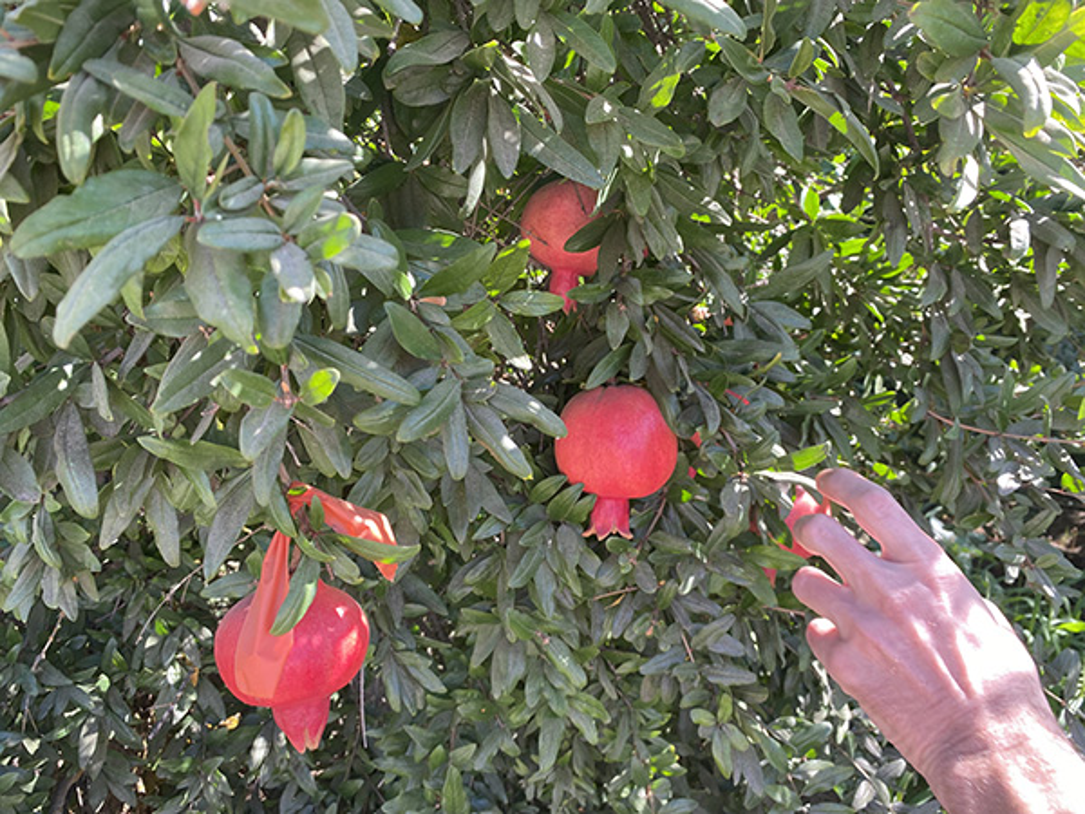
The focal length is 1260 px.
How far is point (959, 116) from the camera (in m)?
0.694
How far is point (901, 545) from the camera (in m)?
0.746
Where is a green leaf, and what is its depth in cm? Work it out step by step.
Position in the image: (96, 212)
Edges: (11, 245), (176, 181)
Span in pixels = sqrt((176 - 11)**2 + (245 - 181)**2) = 177 px
Actual span ~ 7.2 cm
Distance = focal length * actual span / span in pixels = 1260 * 7.2 / 177 = 51.3 cm
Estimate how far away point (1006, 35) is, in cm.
67.6
